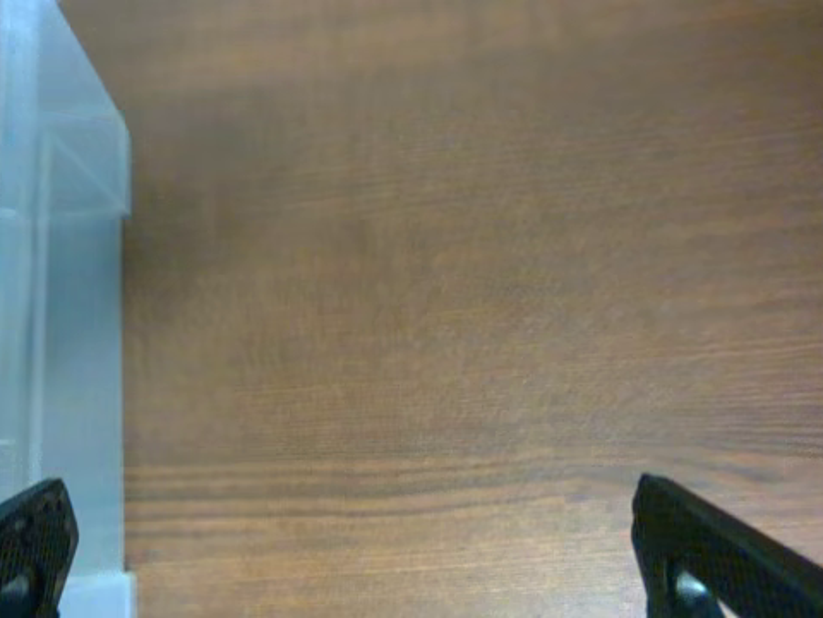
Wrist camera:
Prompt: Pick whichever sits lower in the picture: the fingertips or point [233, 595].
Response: point [233, 595]

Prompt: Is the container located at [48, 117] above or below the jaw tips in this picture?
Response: above

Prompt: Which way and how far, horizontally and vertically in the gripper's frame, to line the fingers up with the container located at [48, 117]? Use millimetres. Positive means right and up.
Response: -130, 46

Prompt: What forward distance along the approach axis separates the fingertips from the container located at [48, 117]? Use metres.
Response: 0.184

